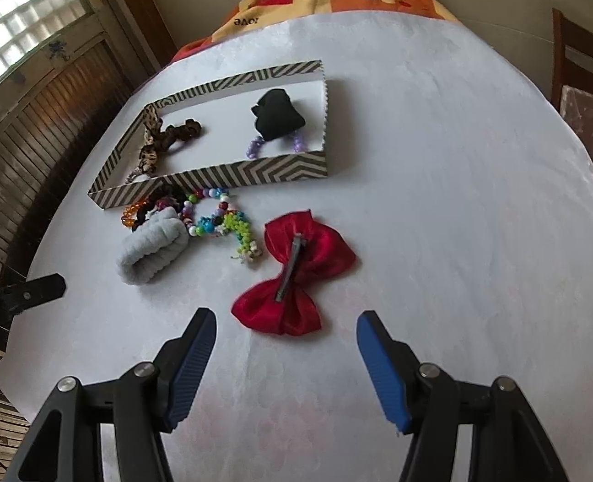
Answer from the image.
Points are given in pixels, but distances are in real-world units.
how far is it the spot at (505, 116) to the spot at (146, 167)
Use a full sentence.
The 3D distance between the spot at (505, 116) and the spot at (146, 167) comes to 48.5 centimeters.
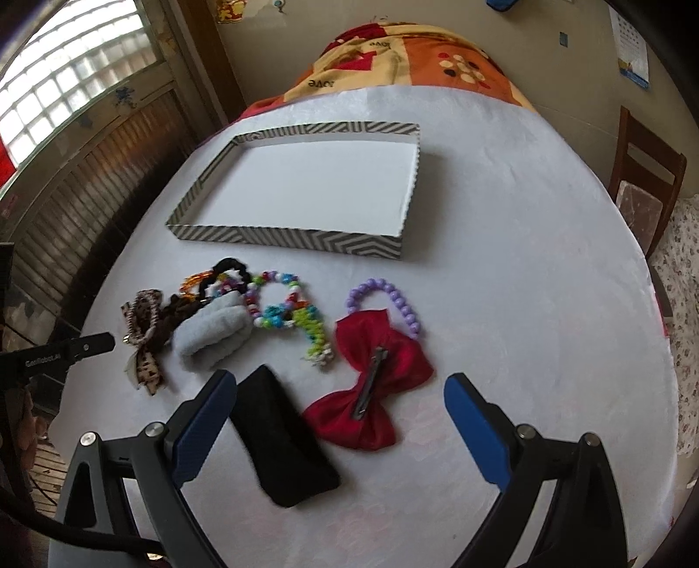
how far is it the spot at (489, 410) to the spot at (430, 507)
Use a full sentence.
The 3D distance between the spot at (489, 410) and the spot at (430, 507) comes to 13.0 centimeters.
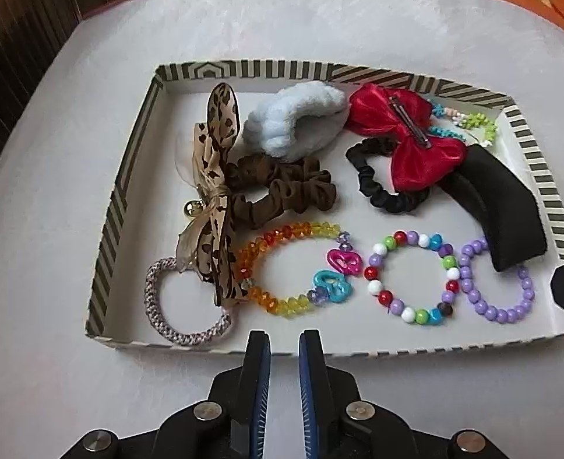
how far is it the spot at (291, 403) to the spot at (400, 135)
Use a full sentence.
The 3D distance between the spot at (291, 403) and the spot at (400, 135) comes to 20.6 centimeters.
